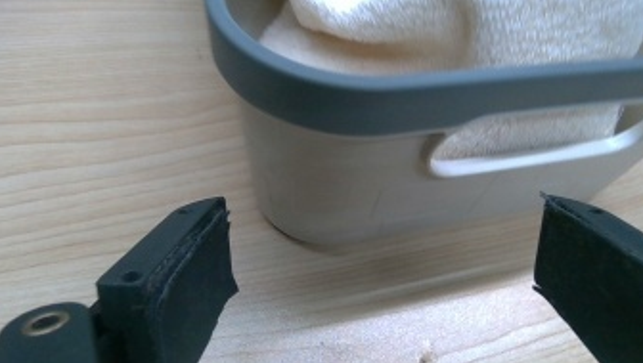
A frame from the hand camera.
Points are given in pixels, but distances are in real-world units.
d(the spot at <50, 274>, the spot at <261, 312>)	7.6 cm
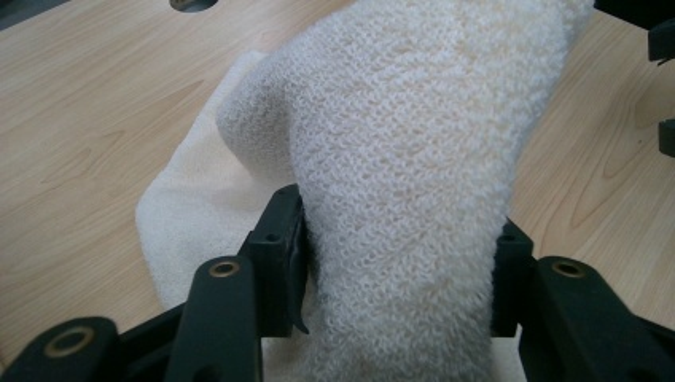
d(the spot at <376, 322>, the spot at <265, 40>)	28.7 cm
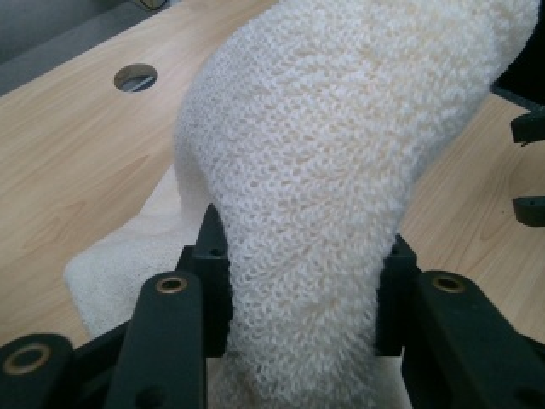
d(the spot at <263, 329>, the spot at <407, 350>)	3.1 cm
